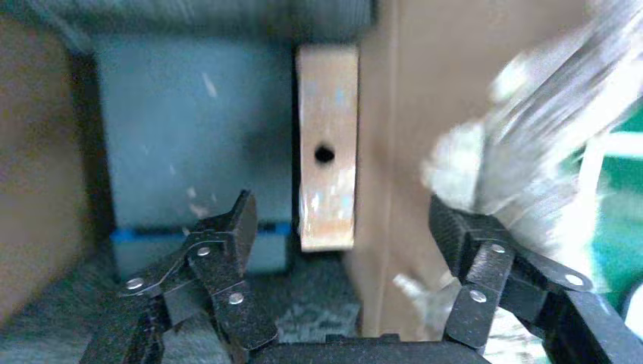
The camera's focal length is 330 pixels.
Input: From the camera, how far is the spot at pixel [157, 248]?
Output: 291 millimeters
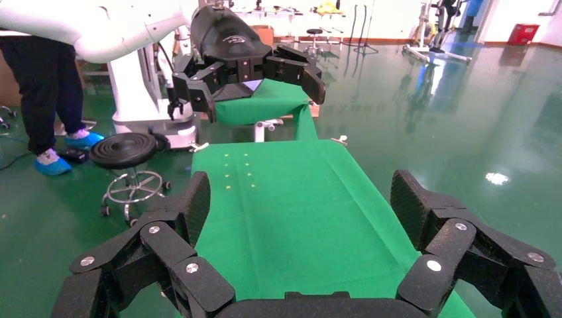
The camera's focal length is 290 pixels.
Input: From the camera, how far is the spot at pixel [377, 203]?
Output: 836 millimeters
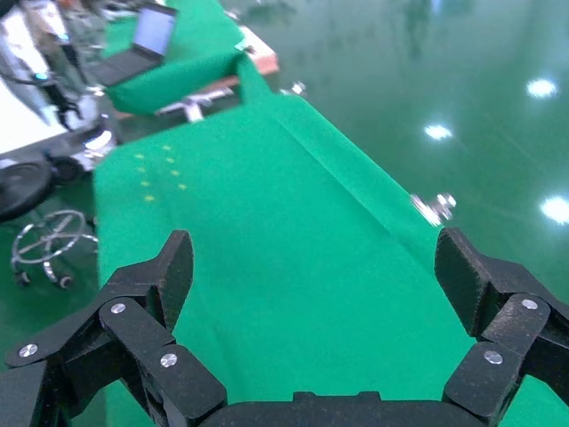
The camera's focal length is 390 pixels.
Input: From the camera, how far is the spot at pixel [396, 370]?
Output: 489 millimeters
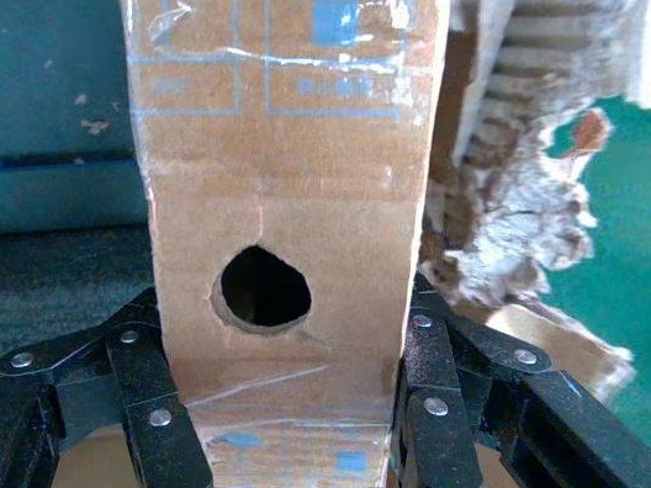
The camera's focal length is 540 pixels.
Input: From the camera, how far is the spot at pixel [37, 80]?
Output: 278 millimeters
